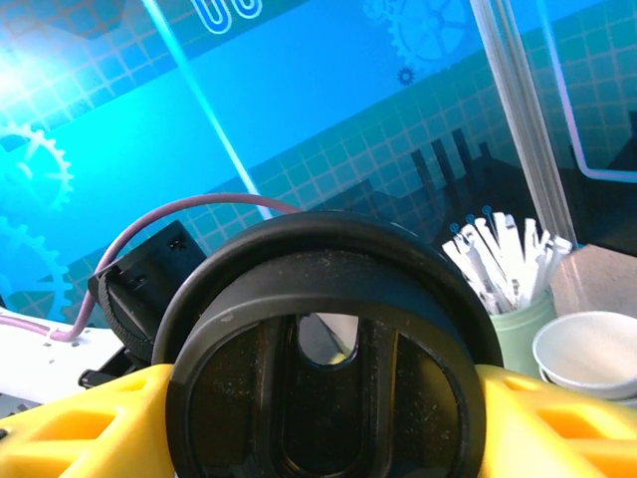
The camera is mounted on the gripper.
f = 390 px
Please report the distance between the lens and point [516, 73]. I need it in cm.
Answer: 68.5 centimetres.
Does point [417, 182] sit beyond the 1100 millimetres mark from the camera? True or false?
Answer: False.
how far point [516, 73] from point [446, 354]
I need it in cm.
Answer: 76.3 centimetres.
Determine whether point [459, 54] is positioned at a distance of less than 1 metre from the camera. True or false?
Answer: True.
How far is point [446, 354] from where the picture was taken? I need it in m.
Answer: 0.074 metres.
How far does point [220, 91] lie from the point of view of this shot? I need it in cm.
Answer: 63.3 centimetres.
